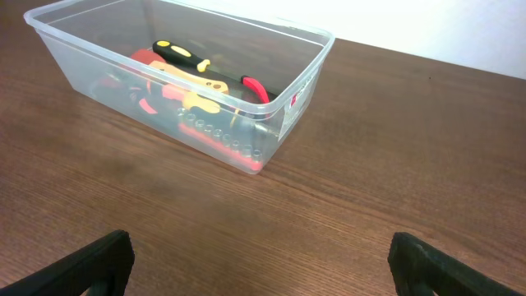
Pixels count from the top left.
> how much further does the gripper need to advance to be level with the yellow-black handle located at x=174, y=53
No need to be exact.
37 centimeters.
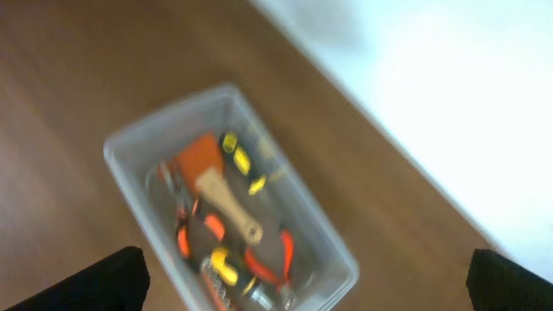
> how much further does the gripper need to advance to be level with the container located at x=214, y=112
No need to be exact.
39 centimeters.
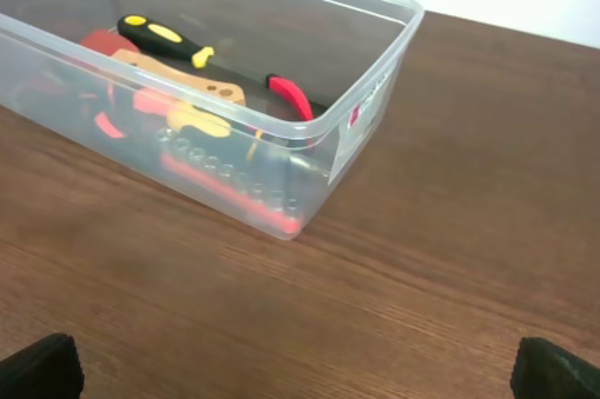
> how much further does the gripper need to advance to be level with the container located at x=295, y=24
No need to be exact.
33 centimeters.
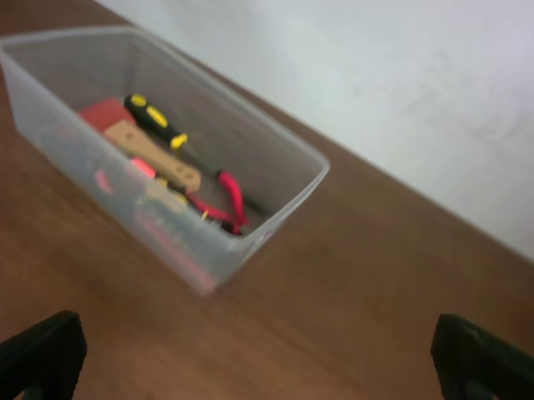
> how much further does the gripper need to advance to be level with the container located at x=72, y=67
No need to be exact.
37 centimeters.
